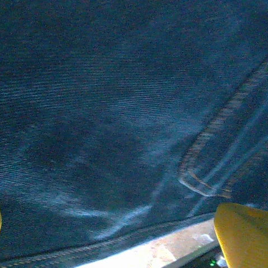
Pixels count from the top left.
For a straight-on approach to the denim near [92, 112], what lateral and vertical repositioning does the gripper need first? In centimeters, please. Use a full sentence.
The alignment correction needed for the denim near [92, 112] in the end effector's frame is 0.6 centimetres left and 3.8 centimetres up.
